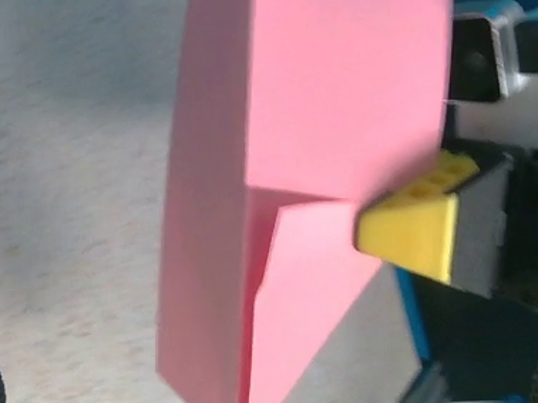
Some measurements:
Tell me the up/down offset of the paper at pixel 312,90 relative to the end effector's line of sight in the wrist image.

Up 0.9 cm

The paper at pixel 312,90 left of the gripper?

No

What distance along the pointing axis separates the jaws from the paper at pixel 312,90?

12.6 cm

